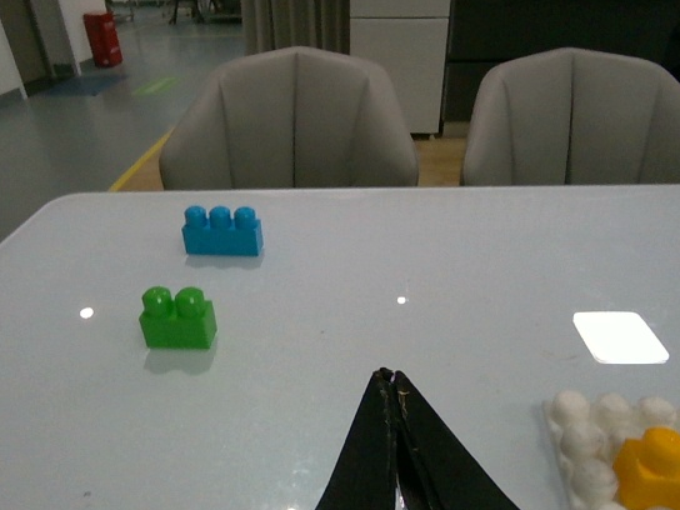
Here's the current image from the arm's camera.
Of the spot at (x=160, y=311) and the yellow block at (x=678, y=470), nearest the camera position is the yellow block at (x=678, y=470).
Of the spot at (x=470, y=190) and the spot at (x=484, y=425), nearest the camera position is the spot at (x=484, y=425).
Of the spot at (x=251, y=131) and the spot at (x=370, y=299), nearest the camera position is the spot at (x=370, y=299).
